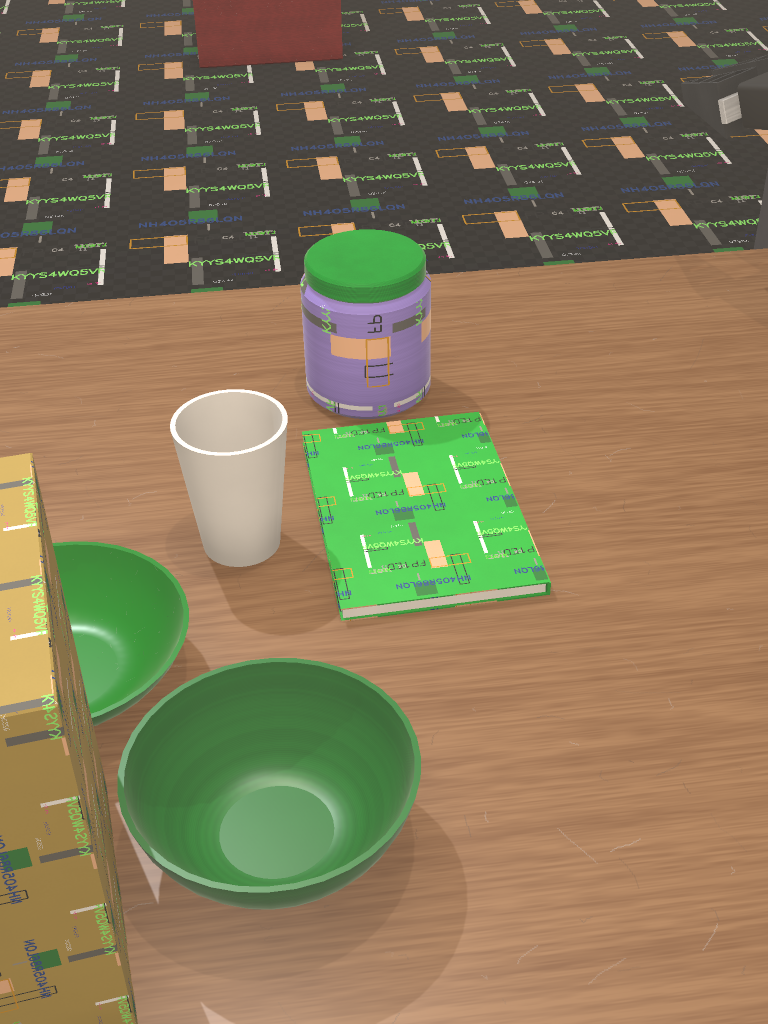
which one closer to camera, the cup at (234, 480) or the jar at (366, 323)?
The cup is closer.

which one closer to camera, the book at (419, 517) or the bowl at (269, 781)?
The bowl is closer.

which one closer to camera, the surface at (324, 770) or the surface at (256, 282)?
The surface at (324, 770) is closer.

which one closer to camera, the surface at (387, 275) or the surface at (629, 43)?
The surface at (387, 275) is closer.

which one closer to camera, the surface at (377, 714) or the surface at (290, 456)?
The surface at (377, 714) is closer.

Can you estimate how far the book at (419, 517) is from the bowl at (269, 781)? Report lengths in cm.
Roughly 21.9 cm in a straight line.

